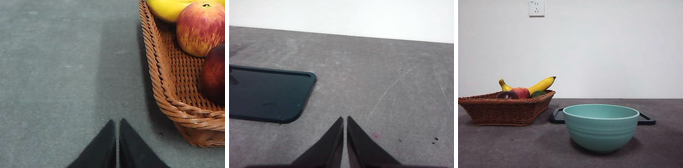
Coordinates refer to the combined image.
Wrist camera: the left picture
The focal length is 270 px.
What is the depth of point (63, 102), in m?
0.31
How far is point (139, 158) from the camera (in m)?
0.09
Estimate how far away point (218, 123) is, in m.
0.20
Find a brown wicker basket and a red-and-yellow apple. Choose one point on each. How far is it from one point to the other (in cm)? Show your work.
Brown wicker basket: pixel (160, 68), depth: about 25.9 cm
Red-and-yellow apple: pixel (203, 27), depth: about 34.0 cm
Difference in the image plane: about 8.2 cm
Depth difference = 34.0 - 25.9 = 8.1 cm
Straight-line distance = sqrt(difference in the image plane^2 + depth difference^2) = sqrt(8.2^2 + 8.1^2) = 11.5 cm
